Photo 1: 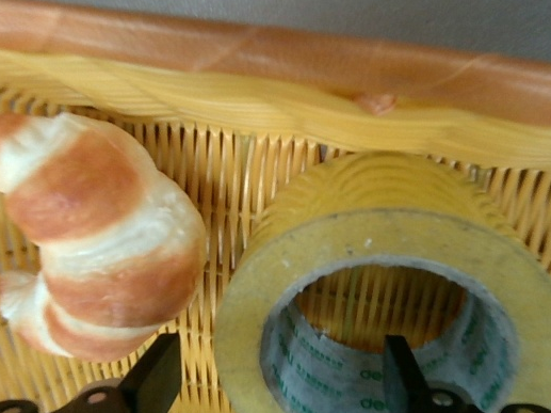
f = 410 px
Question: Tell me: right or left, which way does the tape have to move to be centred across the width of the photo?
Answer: left

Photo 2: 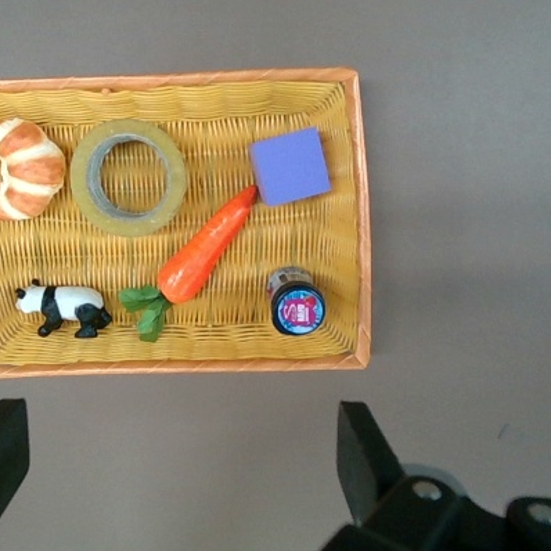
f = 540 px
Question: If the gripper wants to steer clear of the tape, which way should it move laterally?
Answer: right

